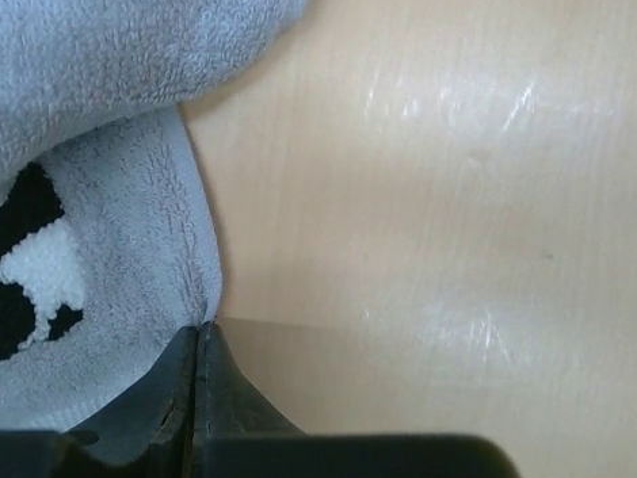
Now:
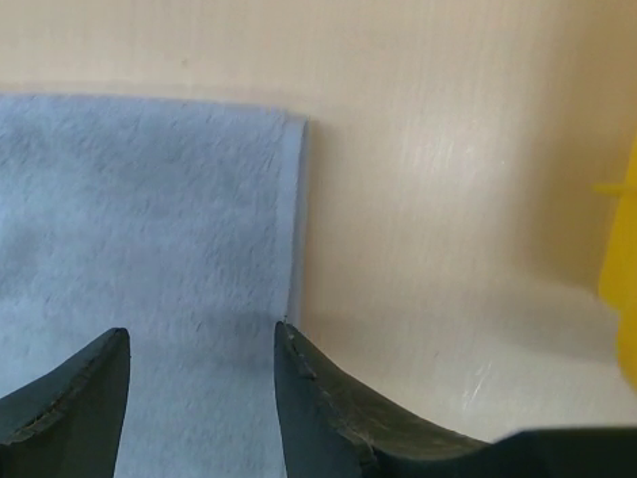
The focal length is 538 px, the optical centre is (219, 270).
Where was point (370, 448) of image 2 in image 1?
on the gripper
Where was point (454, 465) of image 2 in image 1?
on the gripper
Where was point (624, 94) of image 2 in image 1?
out of view
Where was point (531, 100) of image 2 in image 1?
out of view
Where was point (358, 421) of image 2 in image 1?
on the gripper
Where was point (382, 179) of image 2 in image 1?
out of view
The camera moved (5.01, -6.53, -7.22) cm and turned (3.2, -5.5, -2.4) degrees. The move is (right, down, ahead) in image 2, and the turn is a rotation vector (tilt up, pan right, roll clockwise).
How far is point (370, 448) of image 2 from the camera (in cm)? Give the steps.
In image 1: it moves with the camera, so can't triangulate
Depth: about 6.7 cm
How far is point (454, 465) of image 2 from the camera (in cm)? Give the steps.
In image 1: it moves with the camera, so can't triangulate
Depth: about 4.2 cm
